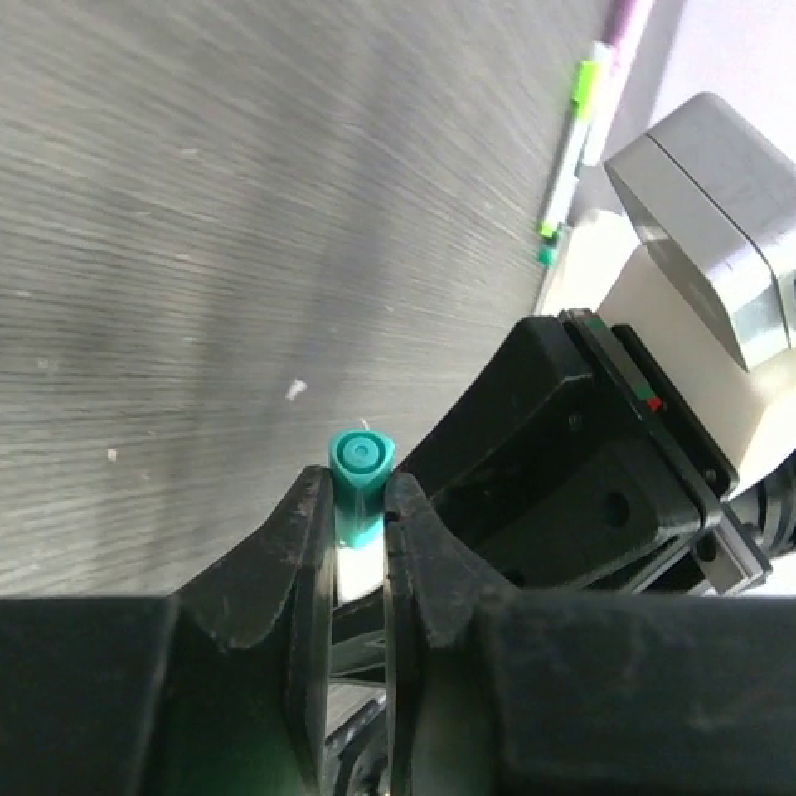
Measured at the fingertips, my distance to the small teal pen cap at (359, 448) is 16 mm.
